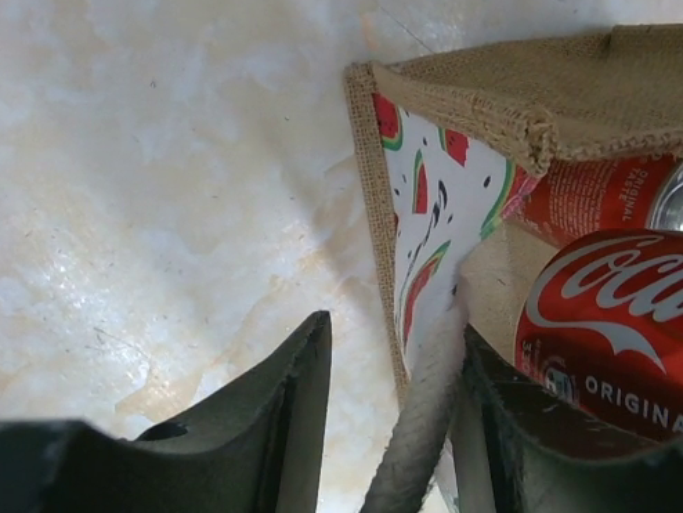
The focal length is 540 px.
- What's the straight-line gap from fingertip to the red can at <672, 333>, in millimeters?
- approx. 71 millimetres
